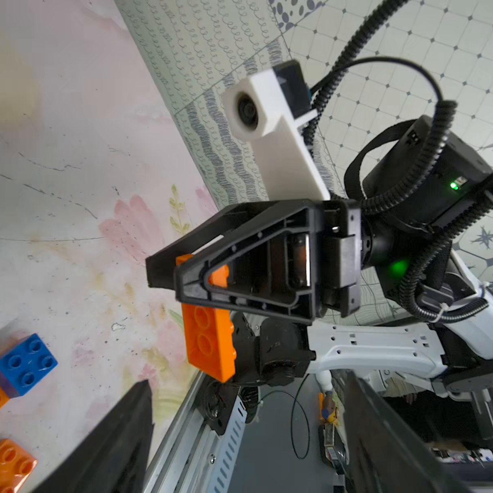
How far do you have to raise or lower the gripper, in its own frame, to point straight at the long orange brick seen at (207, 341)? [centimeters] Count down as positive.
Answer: 3.3
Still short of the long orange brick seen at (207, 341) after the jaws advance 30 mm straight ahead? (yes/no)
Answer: Yes.
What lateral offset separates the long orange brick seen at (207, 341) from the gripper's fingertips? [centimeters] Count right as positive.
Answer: -2.4
